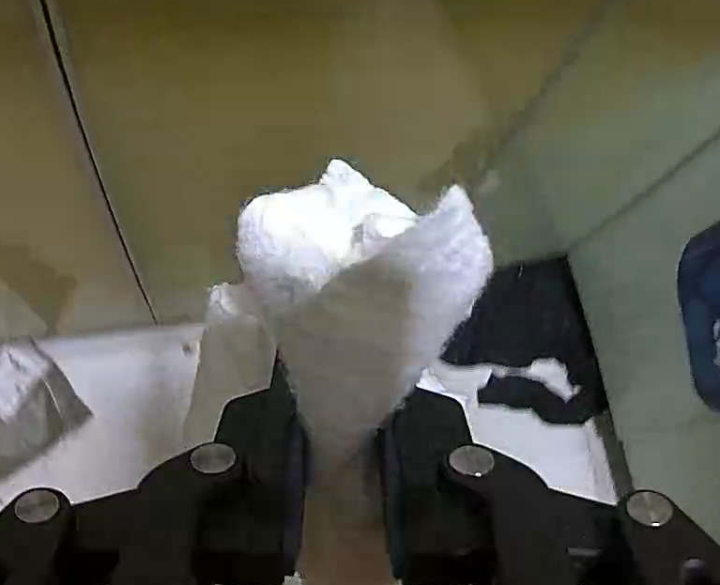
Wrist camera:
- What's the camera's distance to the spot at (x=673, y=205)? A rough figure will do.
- 66 centimetres.
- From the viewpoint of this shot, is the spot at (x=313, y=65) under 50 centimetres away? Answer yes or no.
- Yes.
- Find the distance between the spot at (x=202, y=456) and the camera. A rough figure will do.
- 8 centimetres.
